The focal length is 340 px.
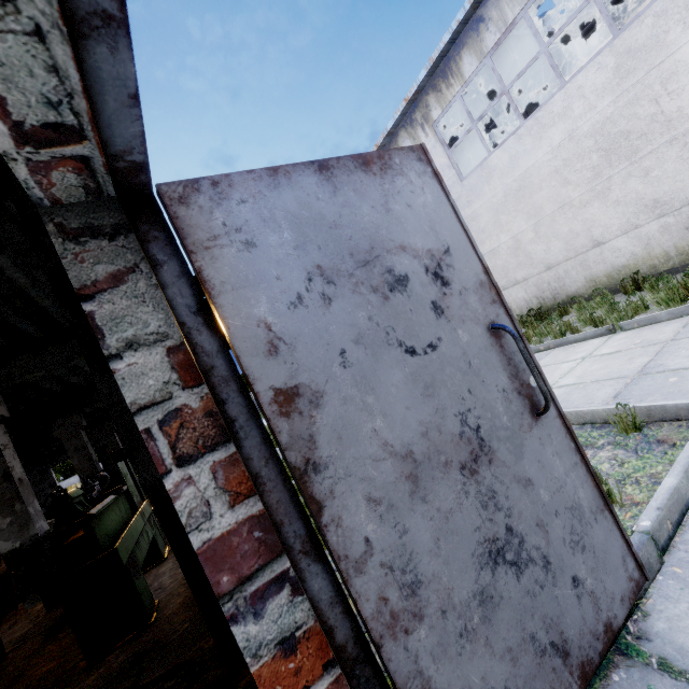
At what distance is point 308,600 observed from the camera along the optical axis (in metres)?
0.98

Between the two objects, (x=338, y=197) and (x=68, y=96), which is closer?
(x=68, y=96)

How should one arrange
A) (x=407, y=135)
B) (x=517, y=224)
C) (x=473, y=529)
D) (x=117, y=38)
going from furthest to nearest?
1. (x=407, y=135)
2. (x=517, y=224)
3. (x=473, y=529)
4. (x=117, y=38)

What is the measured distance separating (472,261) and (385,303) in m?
0.53

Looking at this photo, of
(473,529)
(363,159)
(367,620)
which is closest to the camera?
(367,620)

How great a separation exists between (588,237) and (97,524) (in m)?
11.0

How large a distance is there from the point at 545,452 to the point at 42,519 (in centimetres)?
891

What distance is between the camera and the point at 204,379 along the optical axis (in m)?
1.01

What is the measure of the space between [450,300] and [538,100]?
2125cm

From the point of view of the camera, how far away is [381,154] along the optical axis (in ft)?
4.82

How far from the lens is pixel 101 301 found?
3.21 feet

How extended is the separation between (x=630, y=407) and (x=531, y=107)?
65.6ft

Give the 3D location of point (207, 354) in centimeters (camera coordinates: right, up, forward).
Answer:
(-41, -3, 103)

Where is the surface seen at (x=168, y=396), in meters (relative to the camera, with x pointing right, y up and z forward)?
(-0.50, -0.15, 0.99)

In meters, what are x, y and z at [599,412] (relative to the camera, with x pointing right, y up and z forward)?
(2.27, -0.61, 3.07)

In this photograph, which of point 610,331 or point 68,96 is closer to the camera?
point 68,96

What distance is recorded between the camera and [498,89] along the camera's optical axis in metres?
13.9

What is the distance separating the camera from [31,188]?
905 millimetres

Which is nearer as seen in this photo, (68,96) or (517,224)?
(68,96)

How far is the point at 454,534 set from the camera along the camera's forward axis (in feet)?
3.85

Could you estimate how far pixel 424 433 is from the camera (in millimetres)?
1221

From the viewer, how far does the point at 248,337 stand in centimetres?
105

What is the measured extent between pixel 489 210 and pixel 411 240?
10575 millimetres
